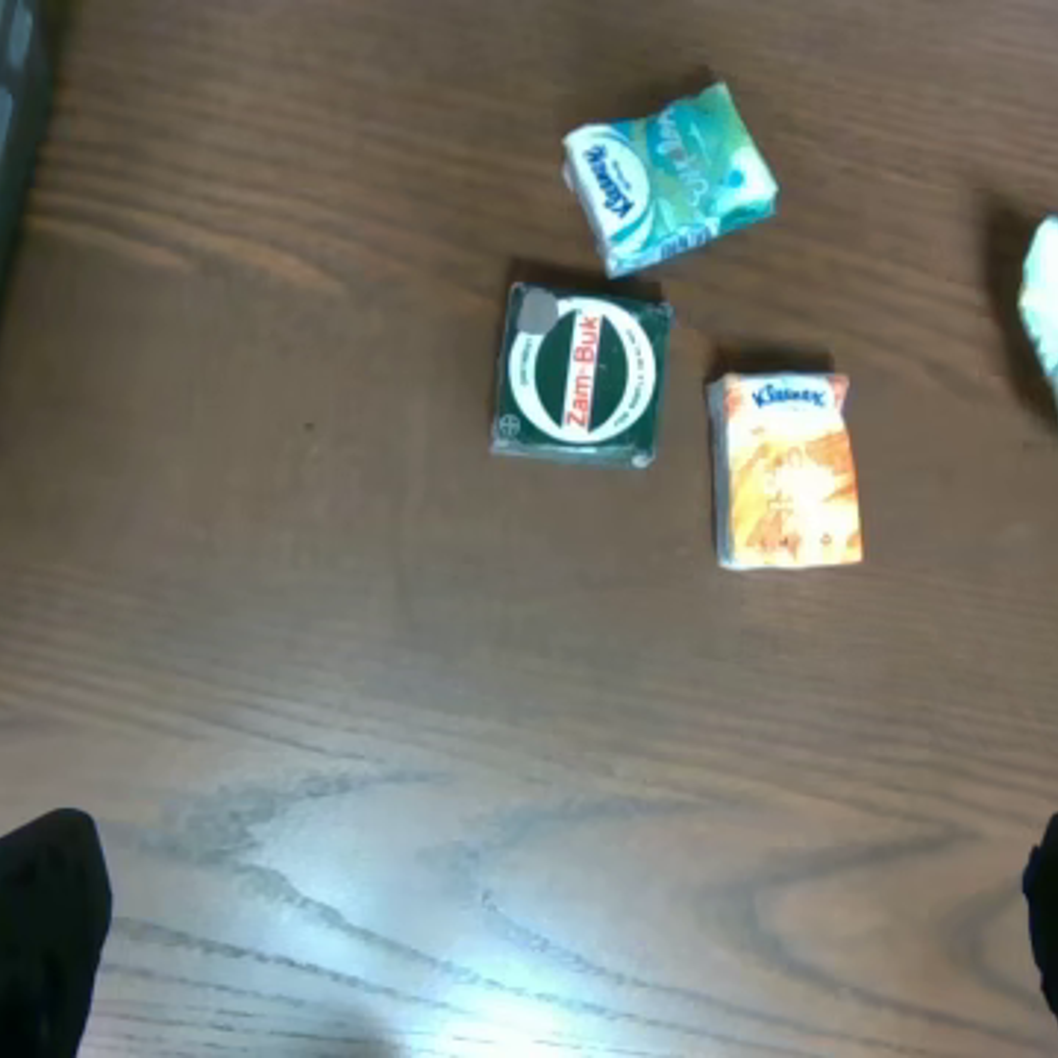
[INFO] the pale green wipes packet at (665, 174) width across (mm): 69
